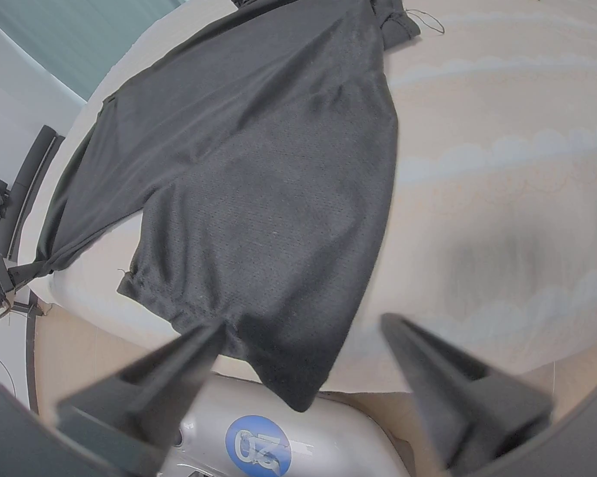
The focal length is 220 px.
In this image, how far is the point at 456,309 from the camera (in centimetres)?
8.0

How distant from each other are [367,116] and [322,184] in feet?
0.167

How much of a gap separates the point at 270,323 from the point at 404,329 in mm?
58

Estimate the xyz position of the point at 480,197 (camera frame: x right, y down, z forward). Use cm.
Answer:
(8.5, -1.6, 8.5)

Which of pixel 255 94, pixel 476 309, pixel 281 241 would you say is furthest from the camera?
pixel 255 94

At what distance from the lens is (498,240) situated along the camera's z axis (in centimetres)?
7.8

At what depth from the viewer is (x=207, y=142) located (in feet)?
0.510

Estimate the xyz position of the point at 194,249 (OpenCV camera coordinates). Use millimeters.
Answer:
(-63, 7, 128)

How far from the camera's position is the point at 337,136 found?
0.117 metres

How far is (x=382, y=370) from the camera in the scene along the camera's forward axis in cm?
9.1

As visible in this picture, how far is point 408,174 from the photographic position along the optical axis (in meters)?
0.101

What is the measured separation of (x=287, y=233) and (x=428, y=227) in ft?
0.218

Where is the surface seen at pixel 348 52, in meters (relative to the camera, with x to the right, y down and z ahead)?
(0.039, -0.140, 0.133)

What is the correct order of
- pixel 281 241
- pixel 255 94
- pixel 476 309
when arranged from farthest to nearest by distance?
pixel 255 94 → pixel 281 241 → pixel 476 309

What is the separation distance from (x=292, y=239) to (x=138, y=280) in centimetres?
11.3

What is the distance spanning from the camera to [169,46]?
35.5 centimetres

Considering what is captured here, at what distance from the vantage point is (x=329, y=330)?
0.097 meters

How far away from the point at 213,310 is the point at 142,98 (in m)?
0.356

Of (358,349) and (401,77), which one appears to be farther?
(401,77)

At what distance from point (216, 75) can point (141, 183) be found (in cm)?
13.9

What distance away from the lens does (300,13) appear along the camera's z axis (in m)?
0.181

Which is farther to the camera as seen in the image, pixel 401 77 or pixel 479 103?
pixel 401 77
